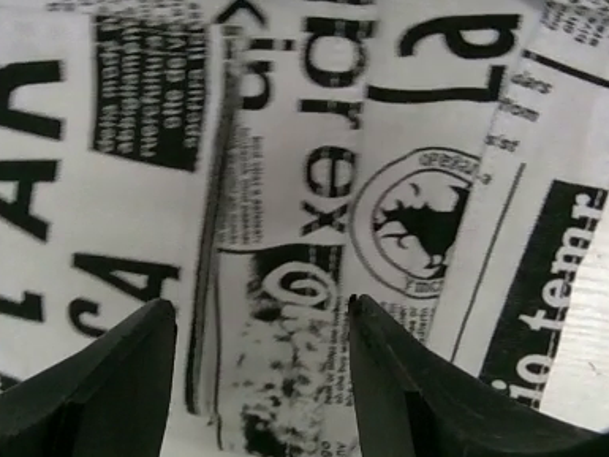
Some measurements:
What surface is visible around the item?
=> A plain, pale surface shows at the lower right.
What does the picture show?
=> A close view of white material with a black newspaper-style print, with two dark gripper fingers at the bottom edge.
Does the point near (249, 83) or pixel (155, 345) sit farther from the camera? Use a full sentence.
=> Comparing the point near (249, 83) with pixel (155, 345), the object at greater depth is the point near (249, 83).
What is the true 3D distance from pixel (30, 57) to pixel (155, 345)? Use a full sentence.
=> Between pixel (30, 57) and pixel (155, 345), the distance is 12.0 centimeters.
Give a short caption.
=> Gripper over newspaper-print material
